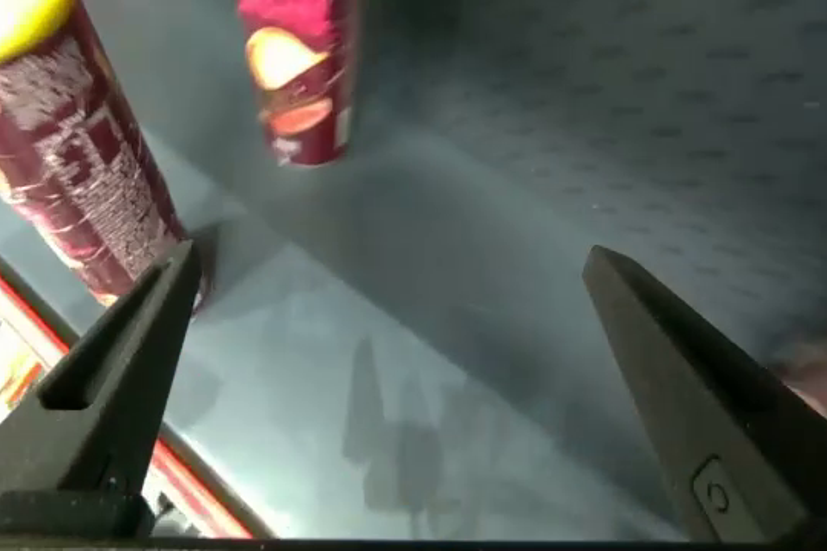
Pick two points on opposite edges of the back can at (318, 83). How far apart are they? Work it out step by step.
True size ≈ 6.8 cm
Opposite edges: (254, 83), (354, 83)
Size in the image = 354 − 254 = 100 px
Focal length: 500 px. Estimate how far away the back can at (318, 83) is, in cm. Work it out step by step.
Distance from the camera = focal length × true size ÷ size in the image = 500 × 6.8 ÷ 100 = 34.0 cm
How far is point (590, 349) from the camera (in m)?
0.33
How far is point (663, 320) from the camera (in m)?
0.09
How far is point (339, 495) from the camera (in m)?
0.28
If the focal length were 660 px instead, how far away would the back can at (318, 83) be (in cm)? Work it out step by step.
Distance from the camera = focal length × true size ÷ size in the image = 660 × 6.8 ÷ 100 = 44.9 cm
